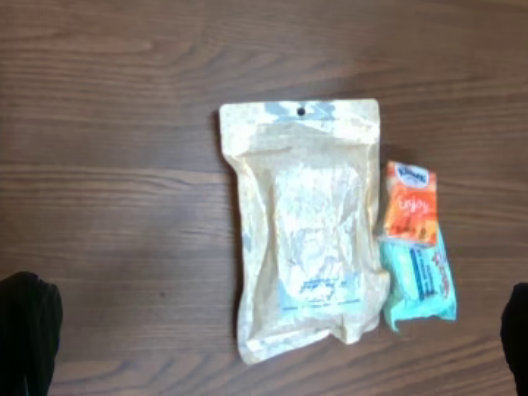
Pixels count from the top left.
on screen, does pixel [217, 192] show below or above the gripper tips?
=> Above
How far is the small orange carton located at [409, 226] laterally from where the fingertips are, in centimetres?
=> Right by 12.2 cm
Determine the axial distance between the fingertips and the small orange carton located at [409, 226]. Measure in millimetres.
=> 284 mm
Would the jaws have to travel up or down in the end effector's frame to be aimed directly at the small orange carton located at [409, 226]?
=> Down
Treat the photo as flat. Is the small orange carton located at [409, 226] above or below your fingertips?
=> Above
